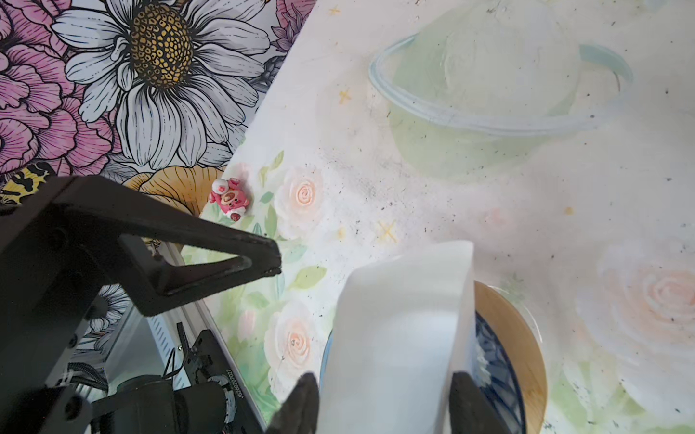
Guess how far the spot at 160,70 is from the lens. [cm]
~49 centimetres.
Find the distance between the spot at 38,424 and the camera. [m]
~0.12 metres.
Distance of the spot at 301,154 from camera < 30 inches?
Yes.
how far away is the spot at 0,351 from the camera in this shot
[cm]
~11 centimetres.
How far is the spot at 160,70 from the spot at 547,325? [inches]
~22 inches.
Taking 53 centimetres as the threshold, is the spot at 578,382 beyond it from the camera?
No.
